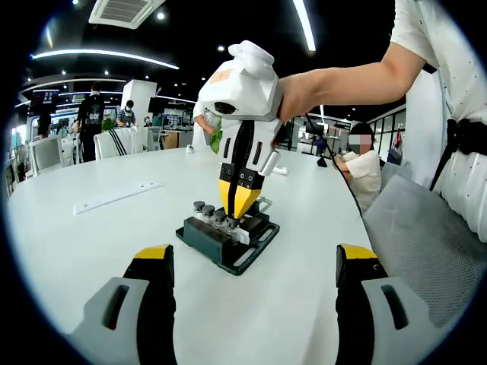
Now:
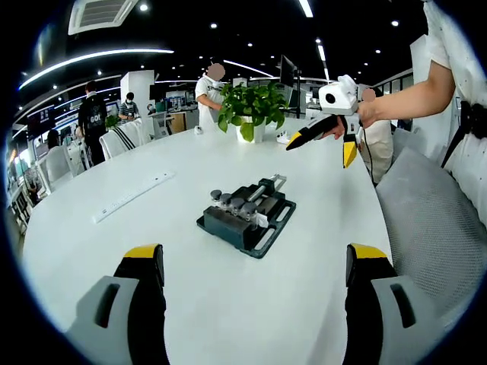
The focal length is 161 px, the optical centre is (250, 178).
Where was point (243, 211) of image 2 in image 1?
[225, 225]
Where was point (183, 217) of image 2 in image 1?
[162, 226]
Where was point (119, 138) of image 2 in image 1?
[112, 141]
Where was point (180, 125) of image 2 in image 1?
[173, 144]
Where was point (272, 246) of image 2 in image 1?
[252, 264]
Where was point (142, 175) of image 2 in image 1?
[129, 180]
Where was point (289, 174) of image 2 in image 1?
[275, 199]
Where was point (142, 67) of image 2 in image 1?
[147, 77]
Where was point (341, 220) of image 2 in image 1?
[325, 244]
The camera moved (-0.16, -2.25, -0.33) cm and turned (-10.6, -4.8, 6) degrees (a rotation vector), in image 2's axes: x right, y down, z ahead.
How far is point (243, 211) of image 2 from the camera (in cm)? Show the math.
In image 1: (225, 225)
Lens distortion: small
With the camera's turn undone = (225, 225) rotated by (10.6, 4.8, -6) degrees = (243, 195)
Parallax in y = 195 - 211 = -16 px
Pixels from centre = 195 - 178 = 17 px
Depth = (focal length * move down - pixels from centre * move ahead) / parallax = (161 * (-2.25) - 17 * (-0.33)) / (-16) = (-362.25 - (-5.61)) / (-16) = -356.64 / (-16) = 22.3 cm
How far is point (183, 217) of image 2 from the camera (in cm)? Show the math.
In image 1: (162, 226)
Lens distortion: too large to triangulate
Estimated depth ~ 29.6 cm
